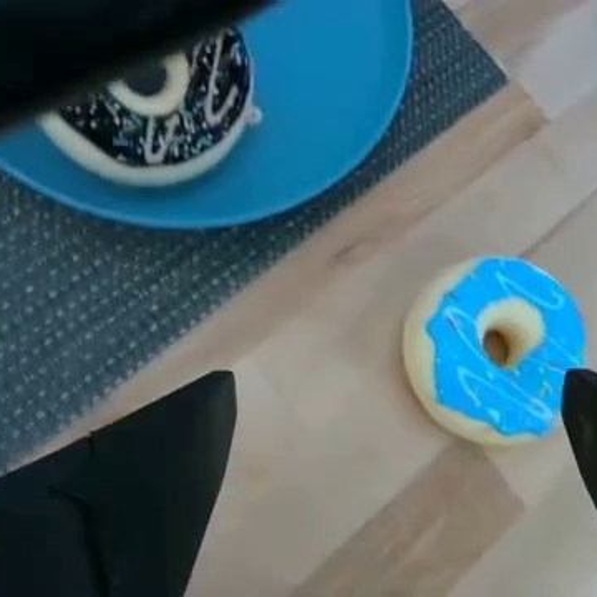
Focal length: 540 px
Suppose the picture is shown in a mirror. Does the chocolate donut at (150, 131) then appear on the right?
yes

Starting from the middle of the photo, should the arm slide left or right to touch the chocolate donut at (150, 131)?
left

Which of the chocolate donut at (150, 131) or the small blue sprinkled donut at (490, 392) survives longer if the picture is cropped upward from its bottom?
the chocolate donut

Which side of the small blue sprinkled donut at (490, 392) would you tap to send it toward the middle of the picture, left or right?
right

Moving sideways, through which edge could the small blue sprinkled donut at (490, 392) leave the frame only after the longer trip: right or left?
left

